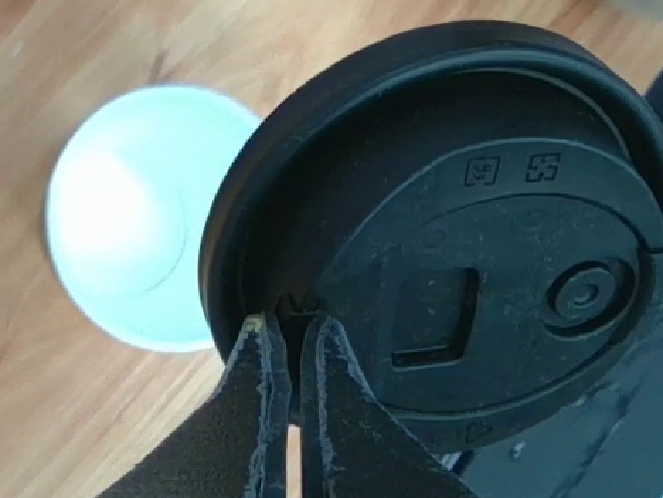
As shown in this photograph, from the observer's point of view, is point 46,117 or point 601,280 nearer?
point 601,280

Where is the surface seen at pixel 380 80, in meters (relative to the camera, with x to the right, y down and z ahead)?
(0.007, -0.026, 0.141)

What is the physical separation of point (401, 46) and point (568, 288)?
0.170 ft

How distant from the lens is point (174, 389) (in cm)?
40.0

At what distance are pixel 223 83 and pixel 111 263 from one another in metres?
0.14

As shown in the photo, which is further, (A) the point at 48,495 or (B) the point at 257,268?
(A) the point at 48,495

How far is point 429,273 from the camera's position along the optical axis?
5.98 inches

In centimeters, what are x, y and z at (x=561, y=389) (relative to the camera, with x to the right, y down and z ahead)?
(4.3, 2.6, 17.4)

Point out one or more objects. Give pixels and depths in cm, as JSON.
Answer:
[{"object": "black lid", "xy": [468, 247], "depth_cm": 15.0}]

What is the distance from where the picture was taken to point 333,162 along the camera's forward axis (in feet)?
0.47

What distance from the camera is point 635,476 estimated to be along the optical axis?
1.690ft

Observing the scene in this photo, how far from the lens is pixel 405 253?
0.482ft

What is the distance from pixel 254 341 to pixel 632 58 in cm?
45.6

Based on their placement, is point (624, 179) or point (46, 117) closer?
point (624, 179)

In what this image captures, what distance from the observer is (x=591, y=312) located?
6.57 inches

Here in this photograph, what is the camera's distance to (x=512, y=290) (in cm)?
15.9

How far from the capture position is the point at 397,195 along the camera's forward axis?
139 millimetres

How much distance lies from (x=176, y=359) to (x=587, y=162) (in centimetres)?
28.4
